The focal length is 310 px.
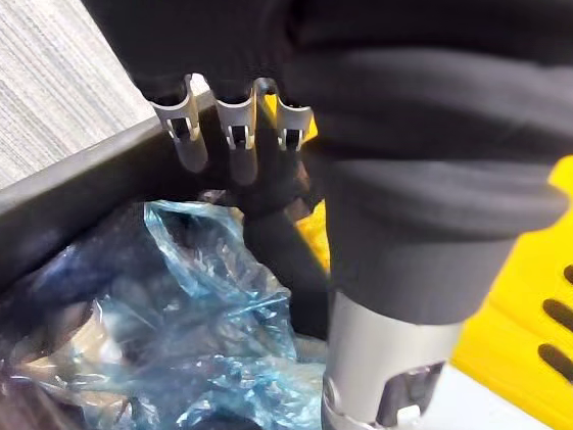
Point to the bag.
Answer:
[190, 313]

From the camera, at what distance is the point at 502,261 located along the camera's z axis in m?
0.073

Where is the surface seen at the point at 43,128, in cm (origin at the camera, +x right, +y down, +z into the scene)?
(-46.6, -16.6, 61.8)

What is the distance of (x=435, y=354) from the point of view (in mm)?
84

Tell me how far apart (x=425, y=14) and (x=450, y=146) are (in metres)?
0.023

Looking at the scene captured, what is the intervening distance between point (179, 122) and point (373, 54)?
118mm

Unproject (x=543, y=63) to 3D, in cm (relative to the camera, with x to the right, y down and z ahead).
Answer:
(4.2, -2.5, 4.9)

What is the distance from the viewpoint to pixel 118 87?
726 millimetres

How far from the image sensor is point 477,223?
0.061 metres

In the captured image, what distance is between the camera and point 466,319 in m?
0.080

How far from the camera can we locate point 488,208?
2.37 inches

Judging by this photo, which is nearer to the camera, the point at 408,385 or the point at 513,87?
the point at 513,87

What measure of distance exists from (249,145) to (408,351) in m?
0.144

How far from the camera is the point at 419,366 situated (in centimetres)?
8.6

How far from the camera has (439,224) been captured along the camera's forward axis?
63 mm

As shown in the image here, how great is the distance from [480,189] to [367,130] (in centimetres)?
2.5

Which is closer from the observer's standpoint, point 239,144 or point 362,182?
point 362,182

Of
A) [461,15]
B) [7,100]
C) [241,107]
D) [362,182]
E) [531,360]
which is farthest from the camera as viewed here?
[7,100]
